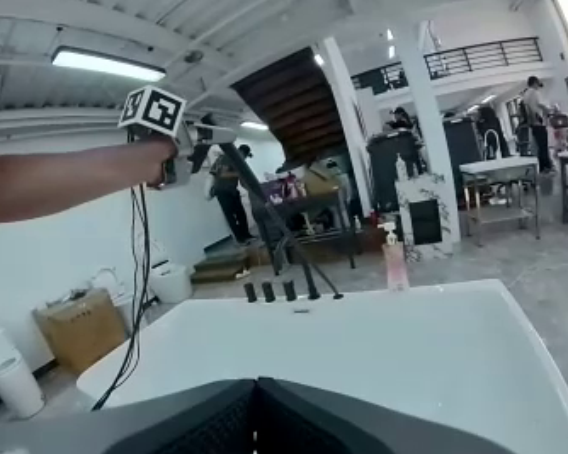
Depth of the black taps at [286, 288] from the viewer?
Options: 3 feet | 5 feet | 2 feet | 8 feet
Answer:
3 feet
What's the range from the camera to pixel [194, 73]?
Options: 10 feet | 21 feet
Answer:
10 feet
From where this photo was taken, how far away is pixel [376, 261]?
Options: 9 feet | 14 feet | 6 feet | 21 feet
Answer:
9 feet
Taking depth into account, what's the distance between pixel [107, 308] and pixel [400, 281]?
Options: 12 feet | 8 feet
Answer:
8 feet
